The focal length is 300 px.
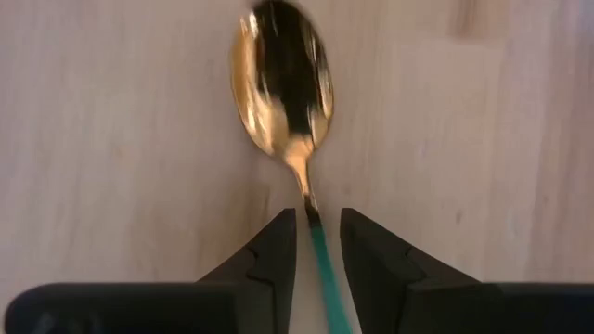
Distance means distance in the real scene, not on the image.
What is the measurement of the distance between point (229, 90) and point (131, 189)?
0.051 meters

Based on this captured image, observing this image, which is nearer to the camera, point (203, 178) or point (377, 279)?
point (377, 279)

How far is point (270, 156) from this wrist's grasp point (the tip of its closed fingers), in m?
0.030

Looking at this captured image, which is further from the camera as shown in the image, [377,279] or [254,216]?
[254,216]

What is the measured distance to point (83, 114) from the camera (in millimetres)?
108

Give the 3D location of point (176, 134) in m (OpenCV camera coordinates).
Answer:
(-0.043, -0.013, 0.111)

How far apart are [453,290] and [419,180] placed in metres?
0.079

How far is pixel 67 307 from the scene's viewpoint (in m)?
0.035

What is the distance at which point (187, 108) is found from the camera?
0.111 meters

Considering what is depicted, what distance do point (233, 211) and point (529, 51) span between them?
0.136 m

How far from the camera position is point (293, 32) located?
10.4cm

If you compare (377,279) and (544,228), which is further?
(544,228)

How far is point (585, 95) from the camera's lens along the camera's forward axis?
125 mm

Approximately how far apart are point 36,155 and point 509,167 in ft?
0.594

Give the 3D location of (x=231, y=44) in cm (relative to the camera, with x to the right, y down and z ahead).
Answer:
(-2.3, -4.6, 11.1)

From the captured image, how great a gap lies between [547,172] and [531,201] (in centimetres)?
1.4

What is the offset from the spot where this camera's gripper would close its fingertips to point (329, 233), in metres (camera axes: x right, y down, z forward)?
(0.003, 0.006, 0.006)

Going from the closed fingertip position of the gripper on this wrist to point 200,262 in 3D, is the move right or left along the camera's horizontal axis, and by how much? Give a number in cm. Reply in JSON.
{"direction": "left", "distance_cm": 4.5}

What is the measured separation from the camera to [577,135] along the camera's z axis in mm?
125

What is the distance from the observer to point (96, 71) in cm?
10.8

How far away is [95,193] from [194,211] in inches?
1.42

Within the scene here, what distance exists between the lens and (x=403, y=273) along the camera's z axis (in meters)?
0.062

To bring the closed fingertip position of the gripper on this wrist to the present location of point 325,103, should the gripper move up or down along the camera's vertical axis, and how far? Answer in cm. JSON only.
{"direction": "up", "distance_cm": 4.2}

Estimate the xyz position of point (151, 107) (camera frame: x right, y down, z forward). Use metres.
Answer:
(-0.052, -0.023, 0.110)

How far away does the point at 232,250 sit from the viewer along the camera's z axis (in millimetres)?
112
